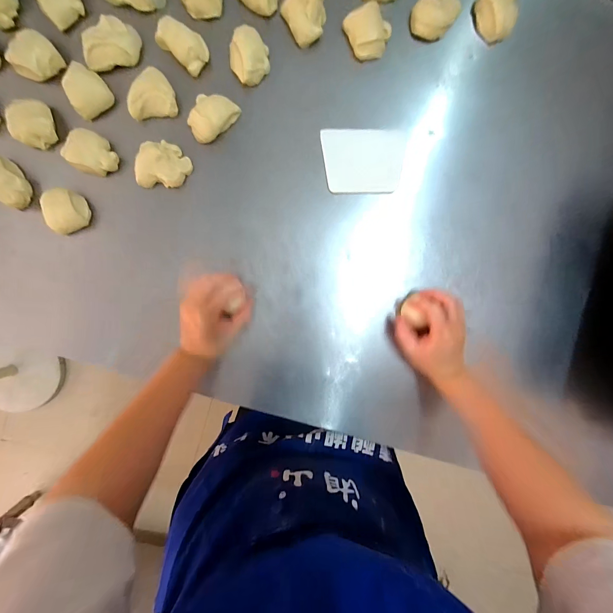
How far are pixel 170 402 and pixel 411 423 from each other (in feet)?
1.28

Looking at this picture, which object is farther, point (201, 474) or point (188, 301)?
point (201, 474)

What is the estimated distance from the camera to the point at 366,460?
544 mm

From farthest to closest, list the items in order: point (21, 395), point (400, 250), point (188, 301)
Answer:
1. point (21, 395)
2. point (400, 250)
3. point (188, 301)

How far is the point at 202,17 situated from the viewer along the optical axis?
0.44 meters

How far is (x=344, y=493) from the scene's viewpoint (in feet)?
1.38

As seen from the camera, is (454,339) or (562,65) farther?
(562,65)

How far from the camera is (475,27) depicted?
46.8 cm

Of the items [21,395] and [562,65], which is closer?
[562,65]

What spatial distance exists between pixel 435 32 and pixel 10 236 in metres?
0.72

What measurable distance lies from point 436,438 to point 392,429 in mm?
71

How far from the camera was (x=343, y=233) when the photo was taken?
1.577ft

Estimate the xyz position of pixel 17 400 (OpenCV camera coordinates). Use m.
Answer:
(-1.164, 0.378, 1.208)

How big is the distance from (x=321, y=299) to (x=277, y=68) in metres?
0.36

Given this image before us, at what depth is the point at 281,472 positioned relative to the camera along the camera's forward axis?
0.45 metres

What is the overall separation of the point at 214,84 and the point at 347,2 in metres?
0.23

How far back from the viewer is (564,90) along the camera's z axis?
49.0cm

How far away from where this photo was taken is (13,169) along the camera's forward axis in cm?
43.8

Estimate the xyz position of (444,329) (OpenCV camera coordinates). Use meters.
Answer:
(0.195, 0.033, 0.423)

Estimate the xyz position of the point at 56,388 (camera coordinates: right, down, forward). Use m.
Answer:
(-1.066, 0.348, 1.281)

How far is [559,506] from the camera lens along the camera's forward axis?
0.999 feet

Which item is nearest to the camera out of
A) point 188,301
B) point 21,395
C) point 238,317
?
point 188,301

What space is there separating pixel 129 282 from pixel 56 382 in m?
1.08
